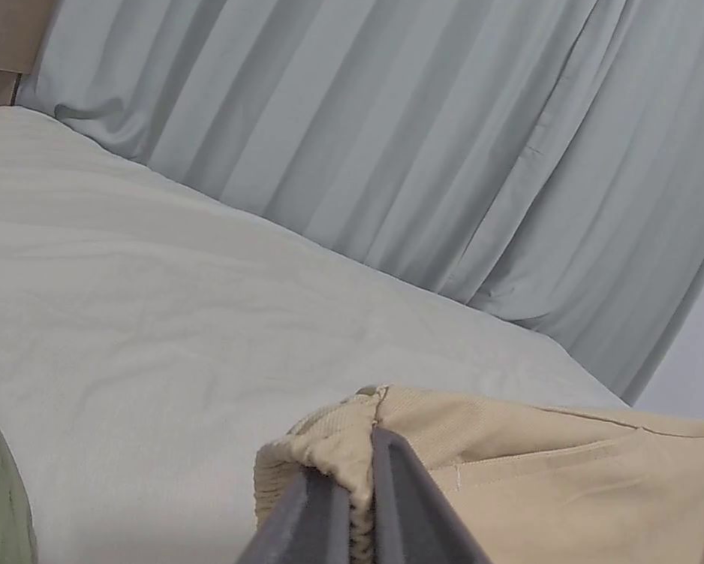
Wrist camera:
Q1. What's the distance between the point at (377,201) and the point at (382,481)?
(A) 162 centimetres
(B) 49 centimetres
(C) 73 centimetres
(D) 109 centimetres
A1. D

Q2. How far into the scene is the point at (382,481), counting from the camera?
(A) 20 centimetres
(B) 10 centimetres
(C) 14 centimetres
(D) 7 centimetres
A2. D

Q3. Tell me the distance from the viewpoint to the point at (362,191).
(A) 111 centimetres
(B) 422 centimetres
(C) 216 centimetres
(D) 57 centimetres
A3. A

Q4. If you stretched a string from the point at (362,191) straight to the point at (693,392), how long would it be?
(A) 636 centimetres
(B) 184 centimetres
(C) 342 centimetres
A4. B

Q5. Given the point at (693,392) and the point at (377,201), return the one farther from the camera.
(A) the point at (377,201)
(B) the point at (693,392)
A5. B

Q6. Could you tell me how far apart the point at (241,262) and the point at (689,409) really are?
(A) 332 centimetres
(B) 131 centimetres
(C) 208 centimetres
A6. C

Q7. Work out how far the point at (349,147) is from the camera's viewpoint.
(A) 103 centimetres
(B) 147 centimetres
A7. A

Q8. whats closer to the camera the point at (689,409) or the point at (241,262)
(A) the point at (689,409)
(B) the point at (241,262)
A8. B

